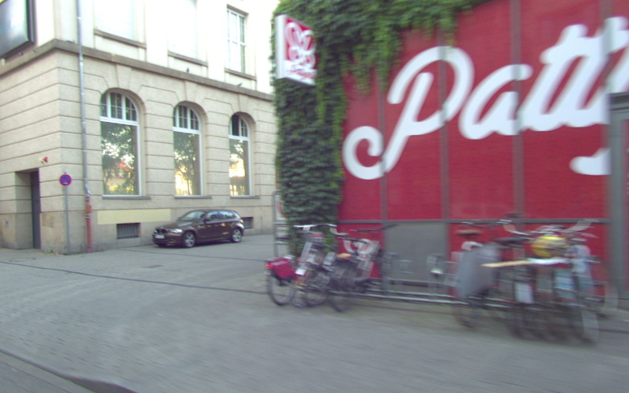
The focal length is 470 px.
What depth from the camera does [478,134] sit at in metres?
7.25

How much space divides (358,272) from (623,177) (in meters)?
3.45

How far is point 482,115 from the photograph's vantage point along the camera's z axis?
284 inches

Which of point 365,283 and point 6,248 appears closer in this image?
point 365,283

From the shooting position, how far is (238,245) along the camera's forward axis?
1882 centimetres

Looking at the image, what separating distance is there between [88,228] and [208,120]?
7.73 metres

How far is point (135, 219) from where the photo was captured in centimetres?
1792

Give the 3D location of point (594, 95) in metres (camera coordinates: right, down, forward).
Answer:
(3.53, -1.24, 6.44)

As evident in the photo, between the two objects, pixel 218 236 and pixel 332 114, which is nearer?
pixel 332 114

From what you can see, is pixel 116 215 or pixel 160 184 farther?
pixel 160 184

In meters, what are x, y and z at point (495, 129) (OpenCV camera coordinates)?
(2.55, -0.92, 7.09)

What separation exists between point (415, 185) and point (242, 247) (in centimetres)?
1118

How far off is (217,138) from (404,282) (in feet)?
52.5

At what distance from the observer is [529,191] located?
687 cm

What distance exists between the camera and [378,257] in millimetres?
7031

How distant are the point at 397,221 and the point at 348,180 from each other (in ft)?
3.81

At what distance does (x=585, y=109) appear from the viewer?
650 centimetres

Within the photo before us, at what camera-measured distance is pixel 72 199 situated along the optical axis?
15854 mm

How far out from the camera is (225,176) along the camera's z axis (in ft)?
73.1

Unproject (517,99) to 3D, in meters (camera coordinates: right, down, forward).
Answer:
(2.78, -1.30, 6.93)

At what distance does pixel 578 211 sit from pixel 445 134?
2.05 metres

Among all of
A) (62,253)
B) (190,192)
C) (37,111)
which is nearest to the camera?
(62,253)

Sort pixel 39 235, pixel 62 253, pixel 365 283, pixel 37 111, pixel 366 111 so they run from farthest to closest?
pixel 39 235 > pixel 37 111 > pixel 62 253 > pixel 366 111 > pixel 365 283
